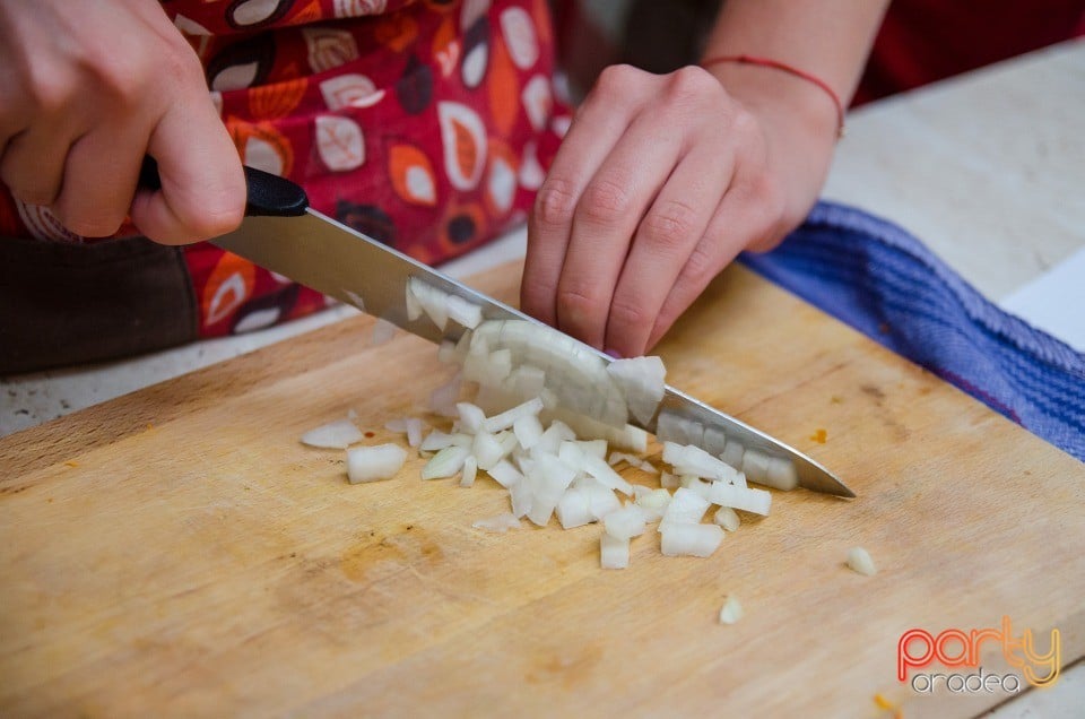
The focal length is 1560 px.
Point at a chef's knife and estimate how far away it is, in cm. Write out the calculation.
Position in the image: (384, 299)
Edge pixels: (249, 217), (850, 493)
Size in pixels = √((850 - 249)² + (493 - 217)²) = 661 px
Physical size ≈ 19.3 cm
Distance = focal length · physical size / size in pixels = 1560 · 19.3 / 661 = 45.5 cm
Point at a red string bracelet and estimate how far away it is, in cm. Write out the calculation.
Position in the image: (789, 71)
Edge pixels: (708, 58), (843, 105)
Size in pixels = √((843 - 708)² + (105 - 58)²) = 143 px
Physical size ≈ 5.1 cm
Distance = focal length · physical size / size in pixels = 1560 · 5.1 / 143 = 55.6 cm
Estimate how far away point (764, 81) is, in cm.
54.6
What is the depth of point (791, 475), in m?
0.457
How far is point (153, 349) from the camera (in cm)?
51.8
